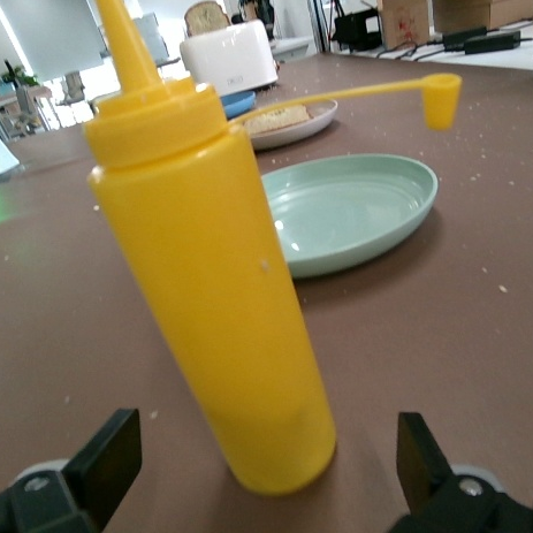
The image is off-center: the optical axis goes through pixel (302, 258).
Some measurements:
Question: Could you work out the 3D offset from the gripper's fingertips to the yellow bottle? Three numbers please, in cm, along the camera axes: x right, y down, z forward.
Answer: [-2.1, -8.0, -5.1]

